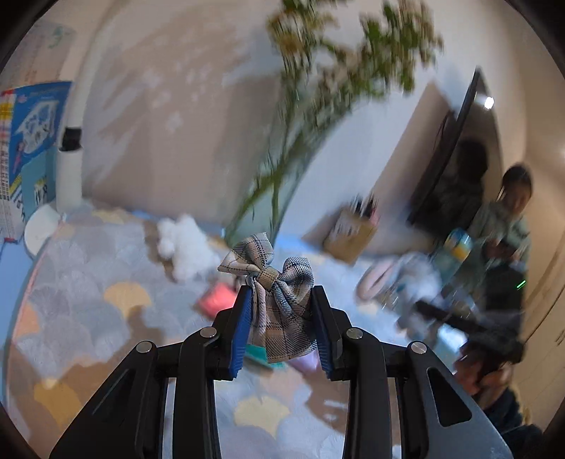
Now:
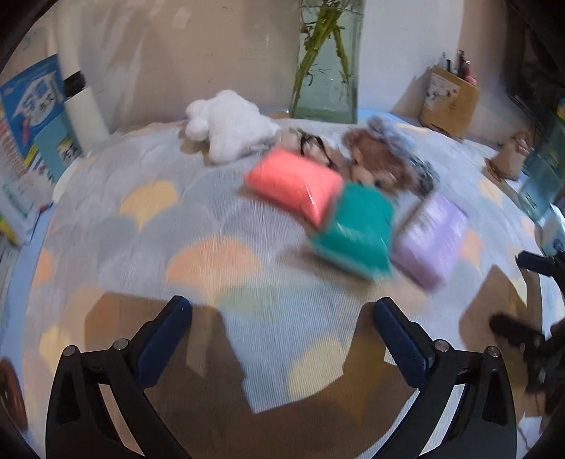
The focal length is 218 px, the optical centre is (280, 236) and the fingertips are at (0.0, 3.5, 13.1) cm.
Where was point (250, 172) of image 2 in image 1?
[202, 296]
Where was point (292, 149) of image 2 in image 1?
[229, 286]
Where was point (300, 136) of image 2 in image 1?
[235, 277]
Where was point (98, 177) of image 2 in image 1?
[79, 254]
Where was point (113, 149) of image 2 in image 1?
[90, 229]
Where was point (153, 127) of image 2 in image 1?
[121, 216]
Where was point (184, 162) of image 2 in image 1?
[151, 271]
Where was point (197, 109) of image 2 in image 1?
[166, 230]
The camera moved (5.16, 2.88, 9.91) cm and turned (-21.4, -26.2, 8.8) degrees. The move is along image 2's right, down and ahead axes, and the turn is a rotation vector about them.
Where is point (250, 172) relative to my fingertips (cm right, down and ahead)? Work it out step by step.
Match in image 1: (202, 296)
Lens distortion: too large to triangulate
Depth by eye ~ 14.1 cm
Right of the camera ~ -2.0 cm
Down from the camera ~ -4.3 cm
From the fingertips = (right, down, depth) - fingertips = (-2.0, -4.3, 14.1) - (0.0, 3.5, 13.1) = (-2.0, -7.8, 1.0) cm
Between the fingers? no
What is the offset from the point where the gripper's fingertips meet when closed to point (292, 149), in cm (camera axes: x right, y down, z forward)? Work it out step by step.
Match in image 1: (229, 286)
Lens distortion: too large to triangulate
Depth by eye ~ 15.9 cm
Right of the camera ~ 1.0 cm
Down from the camera ~ -6.7 cm
From the fingertips = (right, down, depth) - fingertips = (1.0, -6.7, 15.9) - (0.0, 3.5, 13.1) = (1.0, -10.2, 2.8) cm
Between the fingers? no
